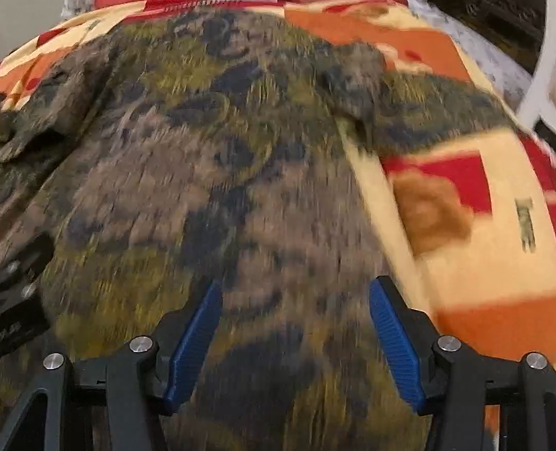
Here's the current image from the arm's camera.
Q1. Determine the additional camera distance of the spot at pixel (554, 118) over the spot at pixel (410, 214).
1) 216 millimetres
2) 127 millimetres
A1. 2) 127 millimetres

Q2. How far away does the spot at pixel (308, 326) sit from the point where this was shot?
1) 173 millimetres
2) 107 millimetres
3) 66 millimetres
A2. 1) 173 millimetres

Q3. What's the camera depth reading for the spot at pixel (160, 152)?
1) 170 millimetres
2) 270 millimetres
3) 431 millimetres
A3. 2) 270 millimetres

